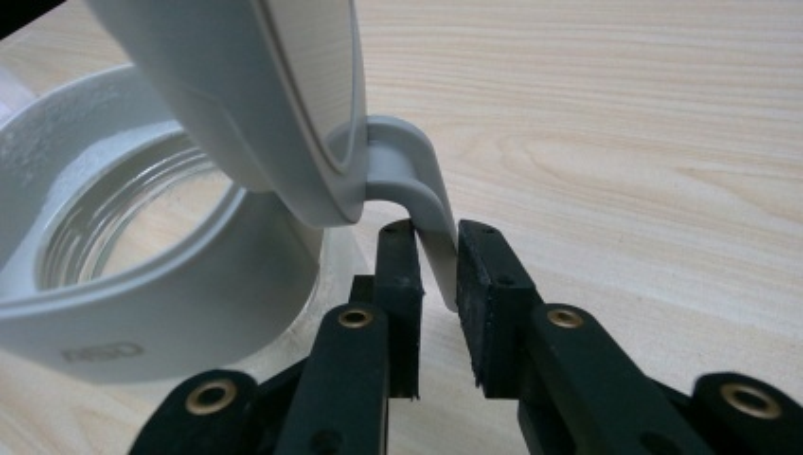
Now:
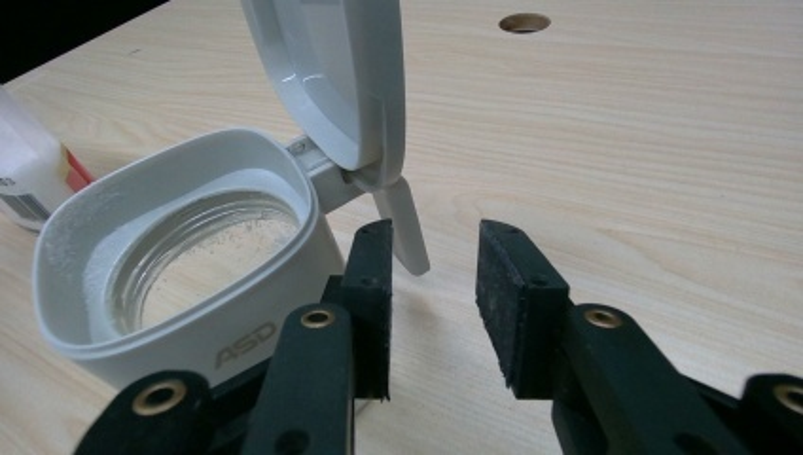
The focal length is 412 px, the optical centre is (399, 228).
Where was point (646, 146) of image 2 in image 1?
[728, 68]
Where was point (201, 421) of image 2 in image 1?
on the gripper
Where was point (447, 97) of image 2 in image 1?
[479, 28]
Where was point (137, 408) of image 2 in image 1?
on the gripper
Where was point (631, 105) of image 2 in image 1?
[703, 21]
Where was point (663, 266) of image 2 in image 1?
[767, 209]
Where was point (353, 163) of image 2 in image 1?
moved
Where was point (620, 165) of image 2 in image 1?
[697, 93]
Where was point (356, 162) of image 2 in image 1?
moved
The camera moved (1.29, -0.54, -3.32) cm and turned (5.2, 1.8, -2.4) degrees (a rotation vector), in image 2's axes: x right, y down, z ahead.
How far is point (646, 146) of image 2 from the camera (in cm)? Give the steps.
Same point in image 1: (728, 68)
Lens distortion: small
With the camera's turn undone = (728, 68) rotated by (-5.2, -1.8, 2.4) degrees = (704, 126)
Disparity in x = 704 - 646 = 58 px
Pixels from centre = 704 - 399 = 305 px
Depth = (focal length * move right - pixels from centre * move ahead) / disparity = (412 * 1.29 - 305 * (-3.32)) / 58 = (531.48 - (-1012.6)) / 58 = 1544.08 / 58 = 26.6 cm
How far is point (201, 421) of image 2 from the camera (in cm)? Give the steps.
Same point in image 1: it moves with the camera, so can't triangulate
Depth by eye: about 5.6 cm
